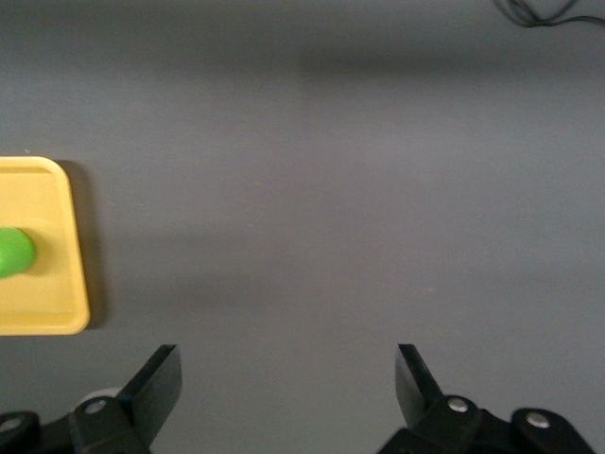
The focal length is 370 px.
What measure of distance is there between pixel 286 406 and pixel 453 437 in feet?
1.888

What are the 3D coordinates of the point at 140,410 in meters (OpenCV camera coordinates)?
(-0.053, 0.058, 0.117)

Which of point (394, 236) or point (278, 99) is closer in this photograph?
point (278, 99)

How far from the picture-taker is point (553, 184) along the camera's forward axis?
1.735 feet

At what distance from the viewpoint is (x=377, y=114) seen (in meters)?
0.508

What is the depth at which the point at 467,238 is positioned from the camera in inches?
21.50

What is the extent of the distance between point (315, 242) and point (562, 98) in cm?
40.0

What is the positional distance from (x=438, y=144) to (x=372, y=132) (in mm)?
95

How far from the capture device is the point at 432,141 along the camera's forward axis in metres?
0.516

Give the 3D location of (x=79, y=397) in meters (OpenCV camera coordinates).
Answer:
(-0.374, 0.281, 0.602)

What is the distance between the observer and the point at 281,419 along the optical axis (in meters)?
0.612

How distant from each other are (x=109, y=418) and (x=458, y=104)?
53.4 cm

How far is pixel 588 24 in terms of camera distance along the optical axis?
483mm

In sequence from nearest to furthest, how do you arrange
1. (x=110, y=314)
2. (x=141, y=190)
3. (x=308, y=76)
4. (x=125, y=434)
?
1. (x=125, y=434)
2. (x=308, y=76)
3. (x=141, y=190)
4. (x=110, y=314)

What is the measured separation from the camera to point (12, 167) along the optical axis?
1.659 ft

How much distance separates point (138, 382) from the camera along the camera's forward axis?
0.393 ft

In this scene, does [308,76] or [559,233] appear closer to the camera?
[308,76]

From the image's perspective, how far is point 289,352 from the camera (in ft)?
1.920

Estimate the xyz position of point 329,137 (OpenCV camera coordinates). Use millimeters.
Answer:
(34, -128, 514)

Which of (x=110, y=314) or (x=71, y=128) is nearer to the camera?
(x=71, y=128)

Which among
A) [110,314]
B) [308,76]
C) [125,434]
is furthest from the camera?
[110,314]

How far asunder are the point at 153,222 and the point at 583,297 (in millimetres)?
670

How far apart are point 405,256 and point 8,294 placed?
61.5cm
